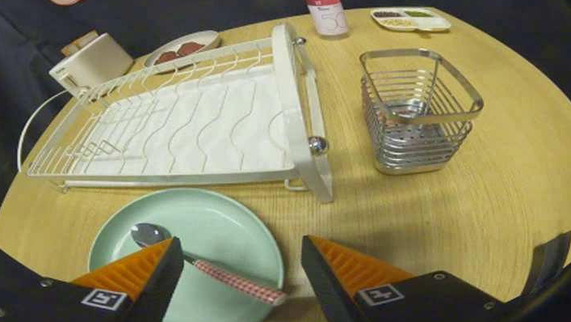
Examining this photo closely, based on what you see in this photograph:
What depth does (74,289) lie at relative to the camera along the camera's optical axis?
0.063 m

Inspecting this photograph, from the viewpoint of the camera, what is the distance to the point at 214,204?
257 mm

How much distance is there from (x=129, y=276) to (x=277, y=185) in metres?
0.202

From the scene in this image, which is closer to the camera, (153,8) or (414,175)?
(414,175)

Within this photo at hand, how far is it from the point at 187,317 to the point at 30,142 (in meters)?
1.089

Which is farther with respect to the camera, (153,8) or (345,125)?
(153,8)

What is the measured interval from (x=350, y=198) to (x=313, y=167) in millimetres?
104

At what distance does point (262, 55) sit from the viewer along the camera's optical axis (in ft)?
1.542

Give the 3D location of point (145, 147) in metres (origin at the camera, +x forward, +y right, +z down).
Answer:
(0.365, -0.213, -0.023)

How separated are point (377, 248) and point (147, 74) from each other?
437mm

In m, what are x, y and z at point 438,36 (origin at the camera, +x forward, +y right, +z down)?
(0.400, 0.317, -0.267)

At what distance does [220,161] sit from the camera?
31.7cm

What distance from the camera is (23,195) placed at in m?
0.375

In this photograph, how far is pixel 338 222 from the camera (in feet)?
0.795

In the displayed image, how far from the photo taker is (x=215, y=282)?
21.6cm

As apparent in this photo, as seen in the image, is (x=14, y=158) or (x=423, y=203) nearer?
(x=423, y=203)

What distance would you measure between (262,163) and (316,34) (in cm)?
35.6

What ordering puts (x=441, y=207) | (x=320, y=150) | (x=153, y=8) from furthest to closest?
(x=153, y=8) → (x=441, y=207) → (x=320, y=150)

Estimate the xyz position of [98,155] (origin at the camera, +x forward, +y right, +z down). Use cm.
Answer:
(38.4, -32.9, -0.9)

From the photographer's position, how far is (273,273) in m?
0.206

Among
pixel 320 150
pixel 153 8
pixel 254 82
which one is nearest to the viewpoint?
pixel 320 150

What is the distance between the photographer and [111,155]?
0.375m

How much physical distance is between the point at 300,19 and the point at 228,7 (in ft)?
0.723
